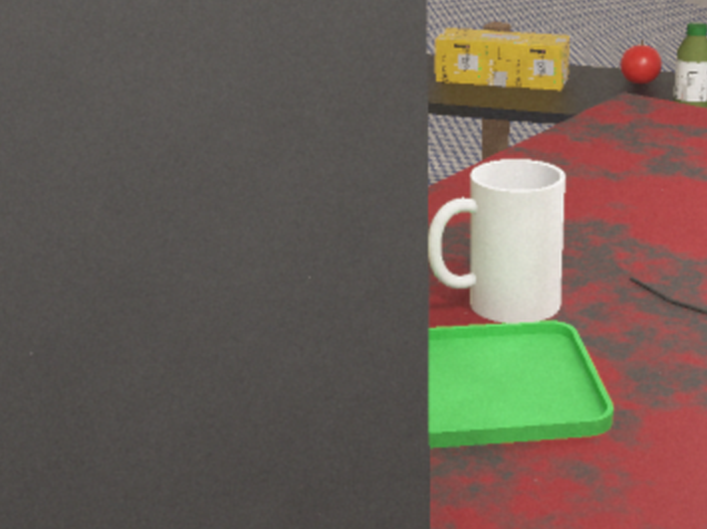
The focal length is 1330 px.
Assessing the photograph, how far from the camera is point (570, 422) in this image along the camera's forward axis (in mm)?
846

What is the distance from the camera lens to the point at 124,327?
1.561ft

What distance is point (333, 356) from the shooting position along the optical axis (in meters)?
0.530

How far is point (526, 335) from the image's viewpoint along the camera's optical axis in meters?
0.978

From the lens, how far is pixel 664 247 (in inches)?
44.36

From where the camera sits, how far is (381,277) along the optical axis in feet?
1.736

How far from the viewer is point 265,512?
0.538 metres

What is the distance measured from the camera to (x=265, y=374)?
515 mm

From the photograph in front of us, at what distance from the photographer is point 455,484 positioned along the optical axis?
0.808 metres

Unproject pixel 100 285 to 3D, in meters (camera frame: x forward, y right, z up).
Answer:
(0.465, -0.086, -0.007)
